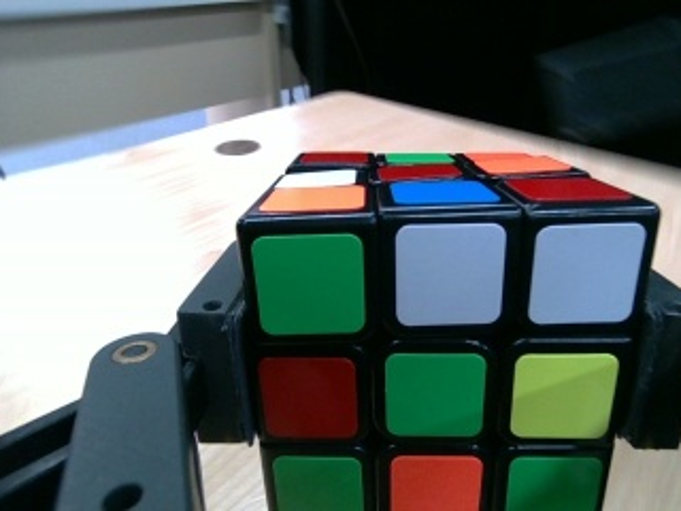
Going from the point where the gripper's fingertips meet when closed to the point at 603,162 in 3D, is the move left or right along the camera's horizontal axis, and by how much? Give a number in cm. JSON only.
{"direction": "right", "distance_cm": 25.7}

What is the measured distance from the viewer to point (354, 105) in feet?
2.083

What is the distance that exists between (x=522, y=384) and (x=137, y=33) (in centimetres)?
168.9

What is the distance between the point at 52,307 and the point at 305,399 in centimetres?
26.7

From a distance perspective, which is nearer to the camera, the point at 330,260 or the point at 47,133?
the point at 330,260

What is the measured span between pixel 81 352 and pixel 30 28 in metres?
1.388

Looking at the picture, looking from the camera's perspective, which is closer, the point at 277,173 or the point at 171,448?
the point at 171,448

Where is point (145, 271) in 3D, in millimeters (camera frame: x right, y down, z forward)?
(-129, 11, 316)

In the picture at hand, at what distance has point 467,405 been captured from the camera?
0.243 ft

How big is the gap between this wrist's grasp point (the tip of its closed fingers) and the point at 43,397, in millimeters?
206

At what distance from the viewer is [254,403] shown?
79 millimetres

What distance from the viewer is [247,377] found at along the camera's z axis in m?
0.077

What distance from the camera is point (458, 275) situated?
2.69 inches

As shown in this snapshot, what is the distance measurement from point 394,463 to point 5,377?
24.1cm

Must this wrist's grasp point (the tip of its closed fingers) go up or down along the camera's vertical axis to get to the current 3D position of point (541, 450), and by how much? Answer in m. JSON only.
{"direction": "down", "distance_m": 0.025}

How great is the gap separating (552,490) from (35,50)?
1.606 metres

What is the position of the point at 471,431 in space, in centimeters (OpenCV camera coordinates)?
(2.2, 2.9, 7.5)

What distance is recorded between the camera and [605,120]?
0.146 metres

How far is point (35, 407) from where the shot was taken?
8.86 inches

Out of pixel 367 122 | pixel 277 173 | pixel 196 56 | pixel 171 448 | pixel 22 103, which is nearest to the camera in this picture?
pixel 171 448

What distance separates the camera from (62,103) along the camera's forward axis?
1391 millimetres

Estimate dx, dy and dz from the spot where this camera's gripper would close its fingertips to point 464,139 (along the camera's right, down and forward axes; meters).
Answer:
(0.126, -0.140, 0.408)

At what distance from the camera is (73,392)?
231 millimetres

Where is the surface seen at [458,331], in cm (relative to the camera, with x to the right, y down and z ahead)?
(1.8, 1.2, 7.1)

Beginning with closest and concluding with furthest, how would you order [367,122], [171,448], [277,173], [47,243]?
[171,448]
[47,243]
[277,173]
[367,122]

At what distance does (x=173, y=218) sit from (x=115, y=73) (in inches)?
52.29

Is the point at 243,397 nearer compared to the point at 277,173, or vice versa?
the point at 243,397
